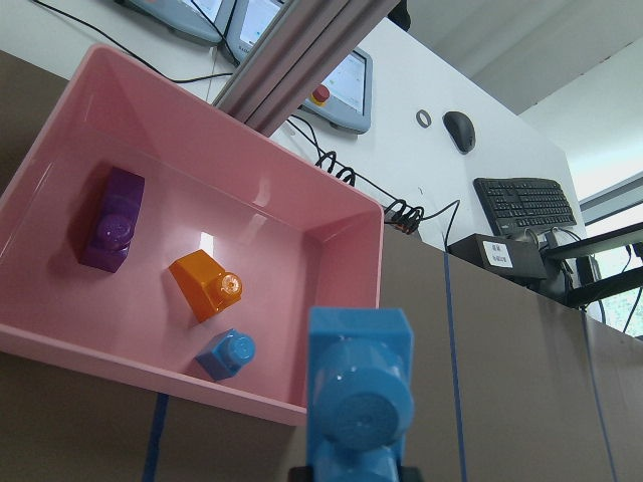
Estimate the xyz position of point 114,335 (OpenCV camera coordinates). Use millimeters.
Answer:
(-178, 79, 400)

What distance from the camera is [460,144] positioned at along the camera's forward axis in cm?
112.5

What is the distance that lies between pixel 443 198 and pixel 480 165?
9.11 inches

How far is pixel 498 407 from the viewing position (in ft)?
2.235

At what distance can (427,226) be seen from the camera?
930 millimetres

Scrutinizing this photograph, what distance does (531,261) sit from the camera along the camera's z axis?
98.9 cm

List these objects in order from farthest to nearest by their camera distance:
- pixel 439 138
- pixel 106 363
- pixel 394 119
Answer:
pixel 439 138 > pixel 394 119 > pixel 106 363

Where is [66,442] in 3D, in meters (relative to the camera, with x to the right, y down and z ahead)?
(-0.194, 0.151, 0.354)

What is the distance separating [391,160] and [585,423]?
1.939ft

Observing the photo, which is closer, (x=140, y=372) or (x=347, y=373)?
(x=347, y=373)

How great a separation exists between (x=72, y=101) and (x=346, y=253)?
31.0 centimetres

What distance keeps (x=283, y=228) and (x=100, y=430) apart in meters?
0.283

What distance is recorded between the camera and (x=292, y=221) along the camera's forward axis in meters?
0.561

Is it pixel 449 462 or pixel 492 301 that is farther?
pixel 492 301

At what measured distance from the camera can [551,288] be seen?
1028 millimetres

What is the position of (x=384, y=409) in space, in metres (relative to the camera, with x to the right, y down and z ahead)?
(0.017, 0.045, 0.127)

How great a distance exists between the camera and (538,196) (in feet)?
4.140

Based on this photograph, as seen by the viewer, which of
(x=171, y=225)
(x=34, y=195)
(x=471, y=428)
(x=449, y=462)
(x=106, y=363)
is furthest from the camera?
(x=471, y=428)

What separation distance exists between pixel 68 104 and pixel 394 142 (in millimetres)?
706

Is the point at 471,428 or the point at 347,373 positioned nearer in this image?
the point at 347,373

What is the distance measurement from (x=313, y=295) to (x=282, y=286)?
0.043 metres

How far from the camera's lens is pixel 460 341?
26.96 inches

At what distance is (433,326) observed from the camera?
66.1 centimetres
